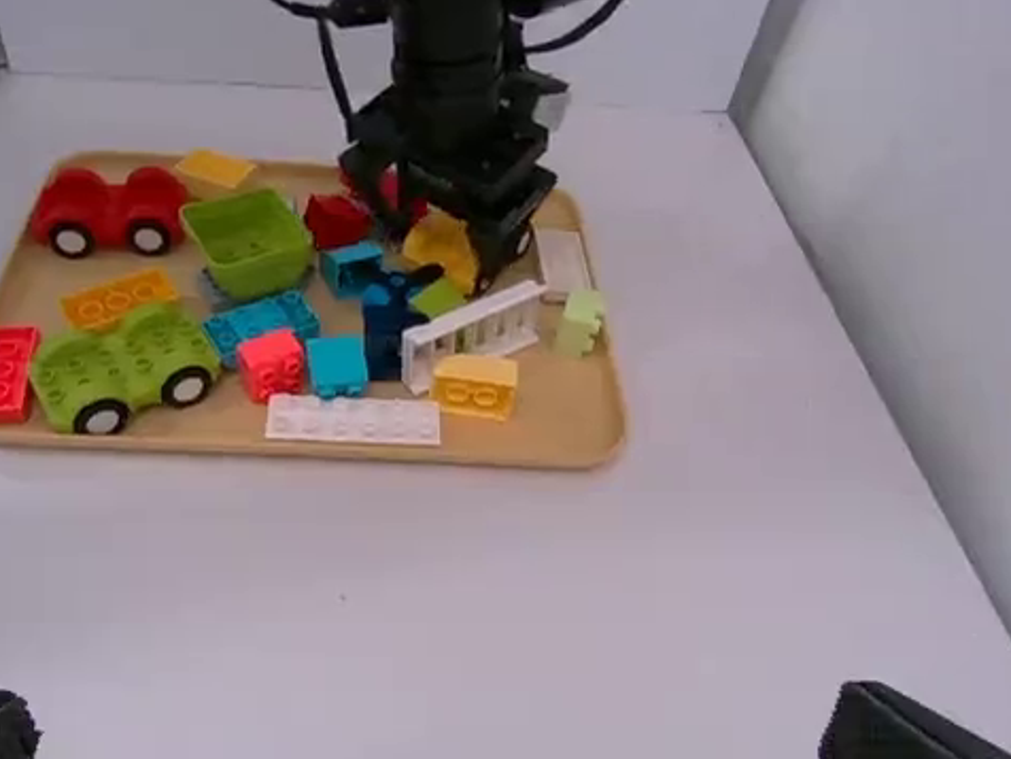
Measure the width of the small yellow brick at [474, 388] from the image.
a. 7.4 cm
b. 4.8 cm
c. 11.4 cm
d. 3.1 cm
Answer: b
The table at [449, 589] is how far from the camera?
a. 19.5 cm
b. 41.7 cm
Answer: b
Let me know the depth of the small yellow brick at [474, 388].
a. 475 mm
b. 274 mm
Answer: a
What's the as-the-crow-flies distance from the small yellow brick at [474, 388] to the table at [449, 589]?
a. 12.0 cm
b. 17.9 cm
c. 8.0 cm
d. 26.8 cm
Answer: a
